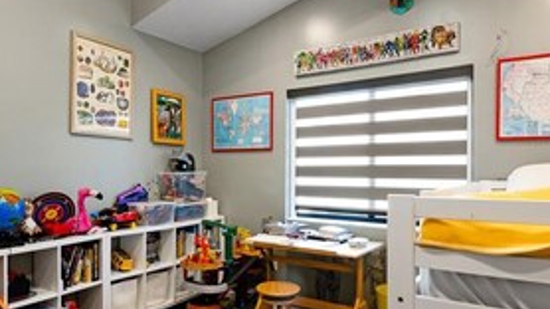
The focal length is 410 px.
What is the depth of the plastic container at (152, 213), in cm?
302.2
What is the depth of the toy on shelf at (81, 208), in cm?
261.5
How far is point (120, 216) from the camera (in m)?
2.801
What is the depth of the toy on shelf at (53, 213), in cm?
244.3
